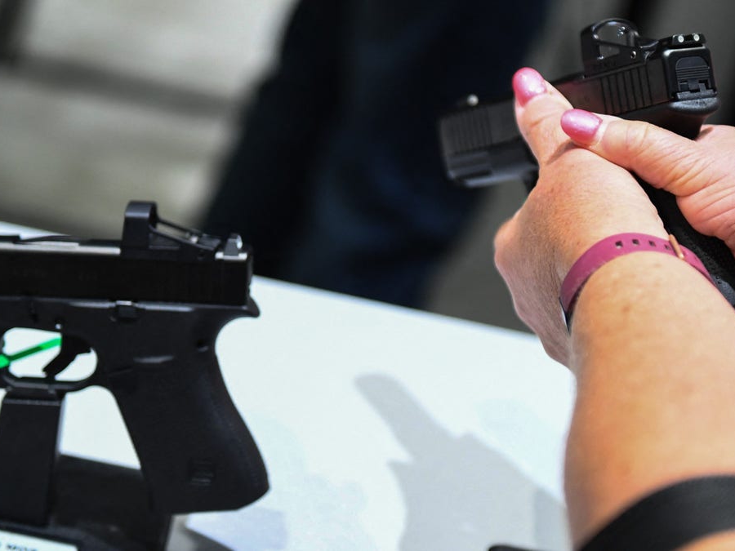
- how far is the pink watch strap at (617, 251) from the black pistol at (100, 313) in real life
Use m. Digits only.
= 0.229
